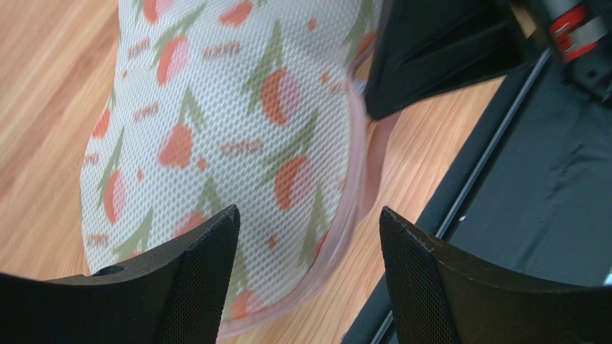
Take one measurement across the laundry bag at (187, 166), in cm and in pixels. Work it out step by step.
Actual span ≈ 17.7 cm
Opposite edges: (83, 165), (368, 169)
Span in pixels = √((368 - 83)² + (169 - 165)²) = 285 px
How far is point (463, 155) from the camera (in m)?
0.237
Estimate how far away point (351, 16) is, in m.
0.169
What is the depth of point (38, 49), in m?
0.223
